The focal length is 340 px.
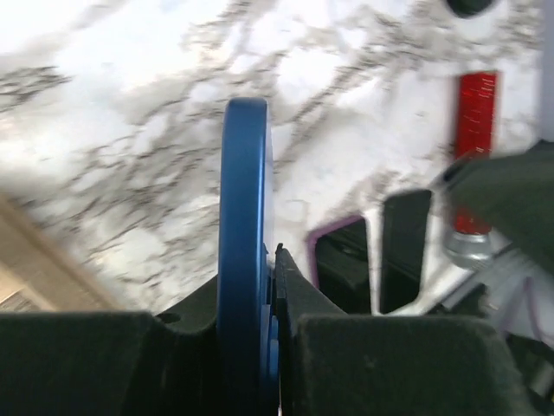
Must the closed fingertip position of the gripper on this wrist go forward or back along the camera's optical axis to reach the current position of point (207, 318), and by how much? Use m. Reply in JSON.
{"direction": "back", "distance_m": 0.075}

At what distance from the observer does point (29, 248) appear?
0.186 meters

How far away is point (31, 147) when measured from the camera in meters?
0.197

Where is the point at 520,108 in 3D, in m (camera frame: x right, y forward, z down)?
(0.339, 0.471, -0.145)

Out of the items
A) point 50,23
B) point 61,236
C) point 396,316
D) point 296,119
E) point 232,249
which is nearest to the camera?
point 396,316

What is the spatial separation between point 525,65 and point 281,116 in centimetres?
39.3

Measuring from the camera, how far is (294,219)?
0.309 m

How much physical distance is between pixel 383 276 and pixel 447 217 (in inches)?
5.10

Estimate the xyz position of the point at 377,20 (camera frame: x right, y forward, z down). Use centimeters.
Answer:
(9.0, 30.7, -17.5)

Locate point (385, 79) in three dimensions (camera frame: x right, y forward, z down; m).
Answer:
(0.103, 0.328, -0.129)

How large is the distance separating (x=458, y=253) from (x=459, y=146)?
5.08 inches

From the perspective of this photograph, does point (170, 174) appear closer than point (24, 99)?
No

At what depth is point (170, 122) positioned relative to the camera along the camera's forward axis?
0.768 ft

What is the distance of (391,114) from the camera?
0.342 metres

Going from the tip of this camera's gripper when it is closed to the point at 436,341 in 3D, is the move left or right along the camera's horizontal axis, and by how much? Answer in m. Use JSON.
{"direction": "right", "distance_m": 0.021}

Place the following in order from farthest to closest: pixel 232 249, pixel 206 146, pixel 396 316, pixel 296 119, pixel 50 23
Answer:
pixel 296 119
pixel 206 146
pixel 50 23
pixel 232 249
pixel 396 316

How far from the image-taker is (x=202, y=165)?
9.95 inches

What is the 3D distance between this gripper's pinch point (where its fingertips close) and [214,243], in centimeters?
13.1

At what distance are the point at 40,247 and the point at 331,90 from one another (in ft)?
0.809

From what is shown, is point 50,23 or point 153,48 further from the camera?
point 153,48

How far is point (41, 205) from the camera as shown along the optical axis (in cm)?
20.5

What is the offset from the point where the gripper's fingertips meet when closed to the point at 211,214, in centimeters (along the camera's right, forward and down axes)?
(-4.6, 11.6, -1.7)

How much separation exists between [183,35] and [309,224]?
0.605ft

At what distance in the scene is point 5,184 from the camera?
0.636 feet

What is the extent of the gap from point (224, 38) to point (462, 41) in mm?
286

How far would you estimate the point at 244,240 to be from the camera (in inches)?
2.67
